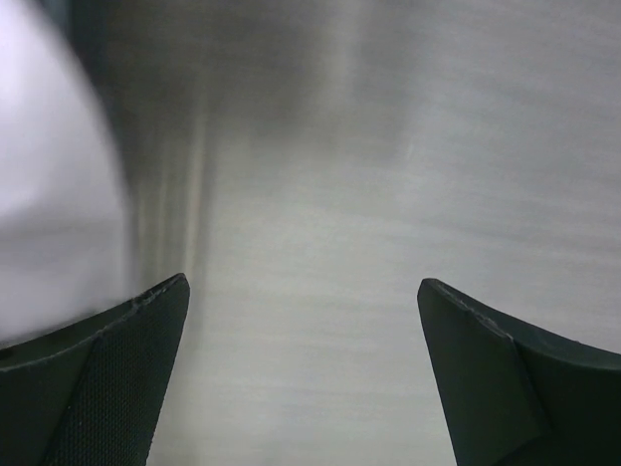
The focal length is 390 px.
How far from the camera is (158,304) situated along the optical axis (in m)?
0.120

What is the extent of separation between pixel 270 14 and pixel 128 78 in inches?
2.65

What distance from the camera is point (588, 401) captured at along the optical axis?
0.199ft

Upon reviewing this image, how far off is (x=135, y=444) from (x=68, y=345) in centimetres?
4.0

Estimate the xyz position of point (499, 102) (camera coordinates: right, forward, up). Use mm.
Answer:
(93, 190, 64)

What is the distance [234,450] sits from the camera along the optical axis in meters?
0.328

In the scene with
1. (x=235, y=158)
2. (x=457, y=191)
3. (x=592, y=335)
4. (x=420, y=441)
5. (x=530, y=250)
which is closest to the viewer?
(x=235, y=158)

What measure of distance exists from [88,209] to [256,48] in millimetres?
115

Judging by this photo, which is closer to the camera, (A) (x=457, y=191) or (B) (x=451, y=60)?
(B) (x=451, y=60)

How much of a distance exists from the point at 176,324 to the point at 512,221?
0.193m

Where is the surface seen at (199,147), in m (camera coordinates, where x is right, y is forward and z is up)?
(-0.054, 0.190, 0.041)

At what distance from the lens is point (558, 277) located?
10.00 inches

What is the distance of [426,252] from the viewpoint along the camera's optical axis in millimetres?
234

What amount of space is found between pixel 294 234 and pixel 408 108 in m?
0.089

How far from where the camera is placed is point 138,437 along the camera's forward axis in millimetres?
105

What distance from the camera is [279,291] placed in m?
0.241

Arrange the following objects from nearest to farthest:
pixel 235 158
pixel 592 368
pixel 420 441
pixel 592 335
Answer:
1. pixel 592 368
2. pixel 235 158
3. pixel 592 335
4. pixel 420 441

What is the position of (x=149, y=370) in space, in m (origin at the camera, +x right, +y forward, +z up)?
(-0.046, 0.112, -0.040)

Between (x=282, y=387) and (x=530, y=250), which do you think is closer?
(x=530, y=250)

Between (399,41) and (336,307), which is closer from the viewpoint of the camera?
(399,41)

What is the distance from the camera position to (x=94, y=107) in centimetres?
17.5

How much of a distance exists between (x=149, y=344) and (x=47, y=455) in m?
0.043

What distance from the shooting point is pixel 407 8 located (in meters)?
0.165
